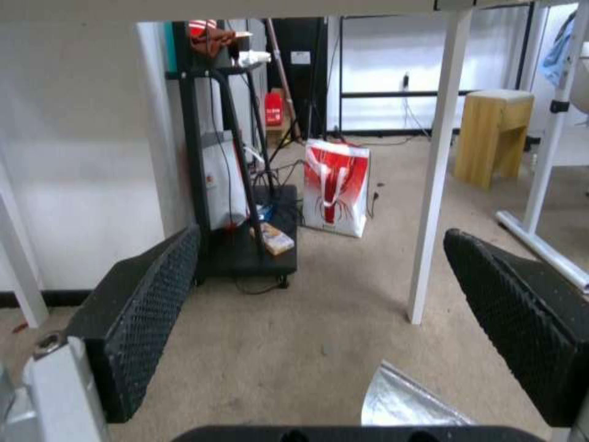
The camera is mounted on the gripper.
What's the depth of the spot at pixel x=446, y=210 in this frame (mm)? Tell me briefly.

Roughly 1531 mm.

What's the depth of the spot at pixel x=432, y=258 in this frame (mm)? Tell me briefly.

Roughly 1176 mm.

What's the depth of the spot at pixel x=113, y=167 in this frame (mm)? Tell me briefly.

Roughly 854 mm.

